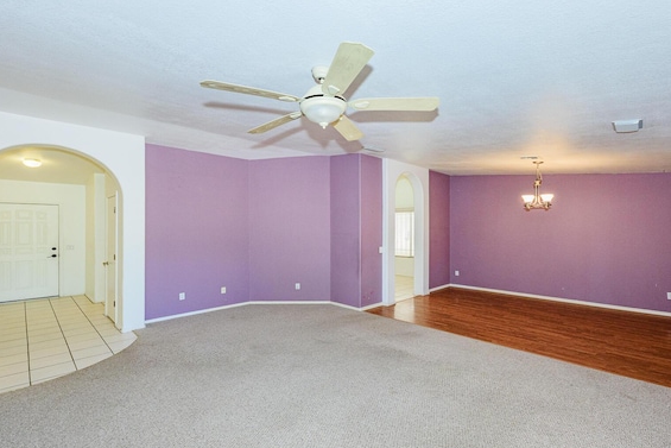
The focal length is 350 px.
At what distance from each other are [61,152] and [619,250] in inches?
355

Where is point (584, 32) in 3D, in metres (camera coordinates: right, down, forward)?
(1.30, -1.00, 1.82)

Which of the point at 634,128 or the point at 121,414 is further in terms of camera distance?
the point at 634,128

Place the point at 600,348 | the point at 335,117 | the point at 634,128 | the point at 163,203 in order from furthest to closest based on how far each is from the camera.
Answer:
the point at 163,203
the point at 600,348
the point at 634,128
the point at 335,117

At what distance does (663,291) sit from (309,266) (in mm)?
5926

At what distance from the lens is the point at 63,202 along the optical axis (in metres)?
7.13

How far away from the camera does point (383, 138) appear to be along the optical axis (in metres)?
4.48

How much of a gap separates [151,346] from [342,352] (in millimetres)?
2245

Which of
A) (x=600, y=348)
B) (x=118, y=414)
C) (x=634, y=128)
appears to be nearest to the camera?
(x=118, y=414)

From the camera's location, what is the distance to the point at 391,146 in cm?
500

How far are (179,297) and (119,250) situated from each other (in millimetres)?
1131

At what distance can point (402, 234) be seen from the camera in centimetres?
974

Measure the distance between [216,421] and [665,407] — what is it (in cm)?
359

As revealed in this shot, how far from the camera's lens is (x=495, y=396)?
3.02 metres

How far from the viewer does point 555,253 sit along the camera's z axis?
22.3 feet

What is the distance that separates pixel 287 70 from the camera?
240cm

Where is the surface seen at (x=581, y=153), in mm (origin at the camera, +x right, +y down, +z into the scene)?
(3306, -942, 4679)

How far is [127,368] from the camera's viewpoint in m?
3.53

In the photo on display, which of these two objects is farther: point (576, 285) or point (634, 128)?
point (576, 285)

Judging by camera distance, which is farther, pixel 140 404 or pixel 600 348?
pixel 600 348

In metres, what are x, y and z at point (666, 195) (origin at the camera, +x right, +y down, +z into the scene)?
(5.48, -0.47, 5.74)

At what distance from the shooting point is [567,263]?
666cm

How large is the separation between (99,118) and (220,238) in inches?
99.7
